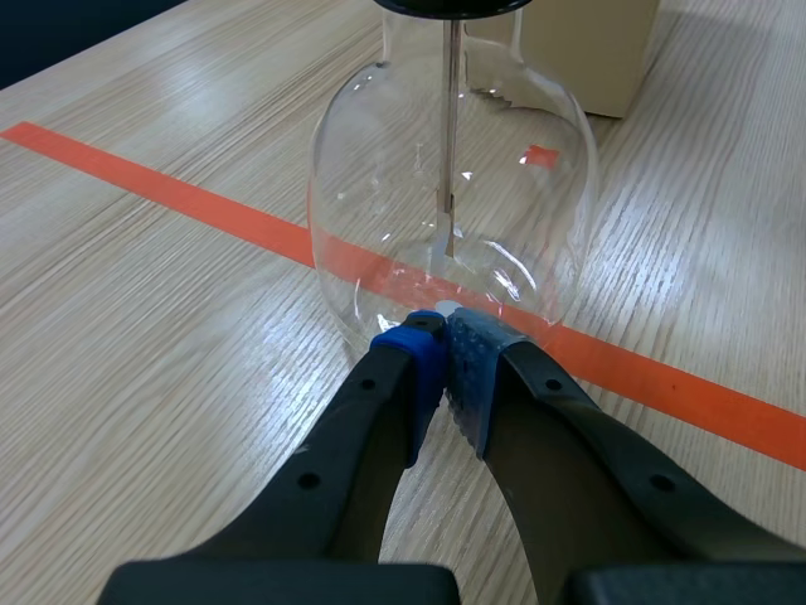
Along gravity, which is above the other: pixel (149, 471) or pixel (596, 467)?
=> Pixel (596, 467).
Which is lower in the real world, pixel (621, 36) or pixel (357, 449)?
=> Pixel (621, 36).
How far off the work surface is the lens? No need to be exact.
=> 156 mm.
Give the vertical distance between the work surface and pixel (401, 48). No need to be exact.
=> 107 mm.
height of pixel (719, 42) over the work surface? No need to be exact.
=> 0 mm.
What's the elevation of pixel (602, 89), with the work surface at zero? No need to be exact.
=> 16 mm.
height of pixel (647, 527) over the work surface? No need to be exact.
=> 88 mm.
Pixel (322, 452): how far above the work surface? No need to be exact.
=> 86 mm.
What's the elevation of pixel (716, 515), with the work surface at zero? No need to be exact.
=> 89 mm.
